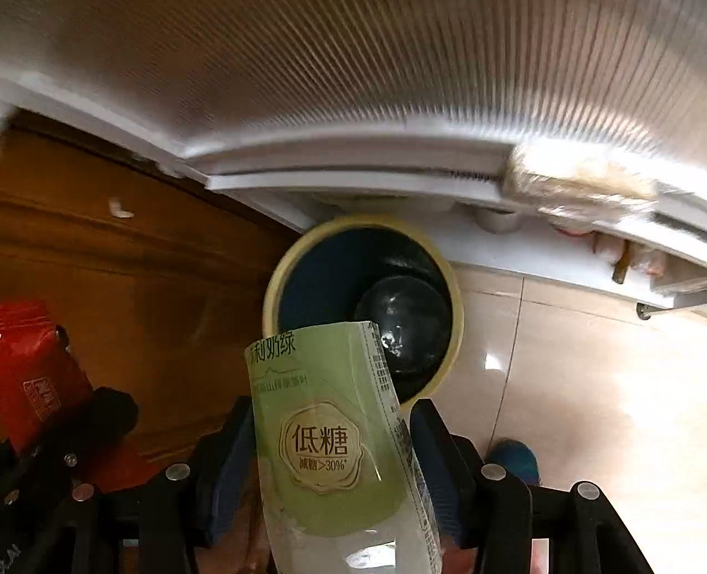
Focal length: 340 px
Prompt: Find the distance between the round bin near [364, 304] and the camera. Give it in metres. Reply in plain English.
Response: The z-distance from the camera to the round bin near [364, 304] is 0.58 m.

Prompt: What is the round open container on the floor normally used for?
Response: Holding trash

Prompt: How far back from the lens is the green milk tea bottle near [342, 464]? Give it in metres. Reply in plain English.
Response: The scene depth at the green milk tea bottle near [342, 464] is 0.09 m.

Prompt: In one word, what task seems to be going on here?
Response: Disposal

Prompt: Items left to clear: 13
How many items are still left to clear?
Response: 13 items

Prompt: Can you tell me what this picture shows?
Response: Seen from above, a black gripper holds an item with a green and white label over a round, dark-lined container on a tiled floor.

